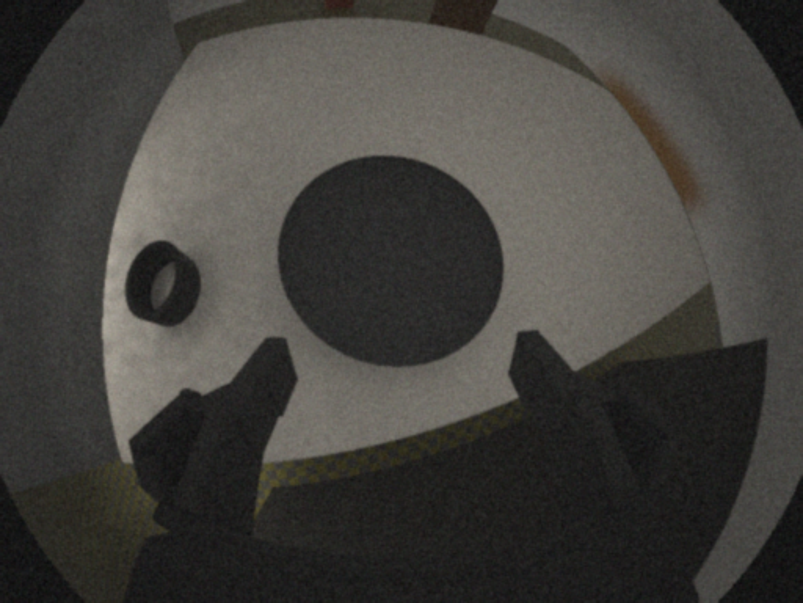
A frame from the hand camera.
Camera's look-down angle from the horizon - 72°
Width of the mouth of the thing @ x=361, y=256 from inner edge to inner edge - 26.2 centimeters
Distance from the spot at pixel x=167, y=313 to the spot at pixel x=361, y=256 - 23.7 centimeters
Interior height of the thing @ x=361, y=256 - 3.1 centimeters
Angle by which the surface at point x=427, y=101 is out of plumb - 90°
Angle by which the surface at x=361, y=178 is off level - 28°
